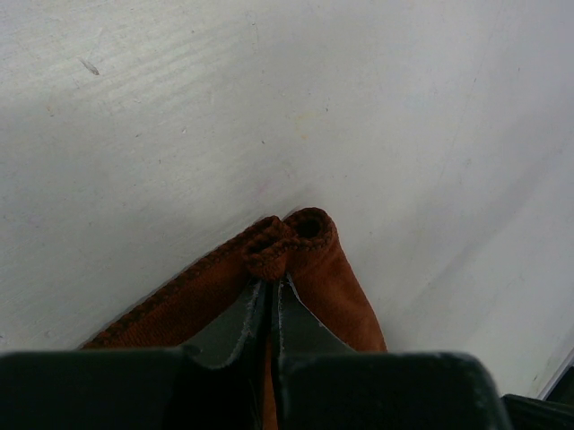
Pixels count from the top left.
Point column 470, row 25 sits 7.7 in from the camera.
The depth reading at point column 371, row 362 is 1.3 in.
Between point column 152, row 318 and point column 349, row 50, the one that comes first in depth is point column 152, row 318.
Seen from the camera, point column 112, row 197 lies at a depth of 4.7 in.
